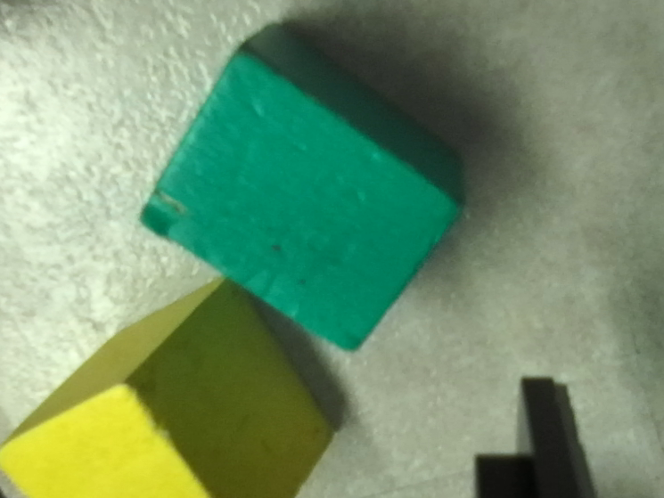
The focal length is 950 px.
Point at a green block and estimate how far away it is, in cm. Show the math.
Pixel: (308, 193)
Edge pixels: (197, 114), (416, 269)
Apparent span = √((416 - 197)² + (269 - 114)²) = 268 px
Physical span ≈ 4.0 cm
Distance from the camera = focal length × physical span / apparent span = 950 × 4.0 / 268 = 14.2 cm
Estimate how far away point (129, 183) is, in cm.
17.7
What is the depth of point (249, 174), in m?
0.143
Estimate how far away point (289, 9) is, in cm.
16.3
